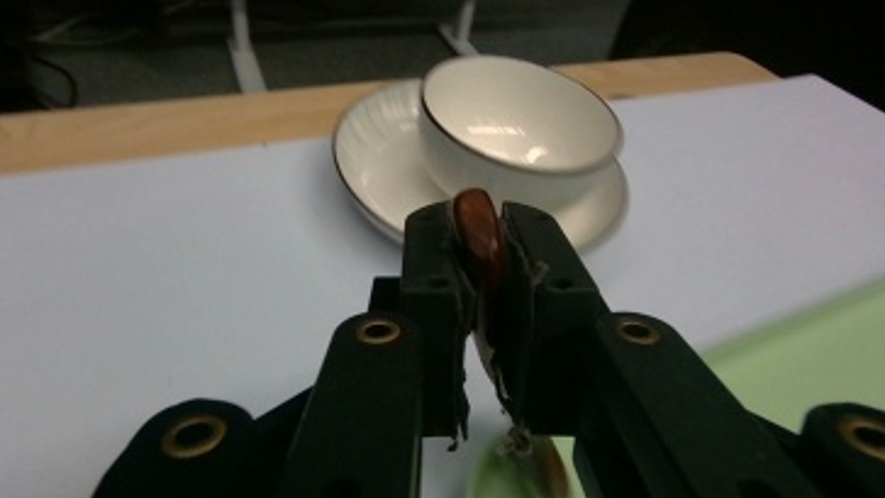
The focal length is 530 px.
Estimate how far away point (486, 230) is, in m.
0.095
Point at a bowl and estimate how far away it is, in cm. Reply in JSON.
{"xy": [518, 128], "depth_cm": 33.5}
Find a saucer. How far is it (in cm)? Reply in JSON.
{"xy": [386, 176], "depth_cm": 33.3}
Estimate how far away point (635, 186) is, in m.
0.380
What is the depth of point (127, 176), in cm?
31.4
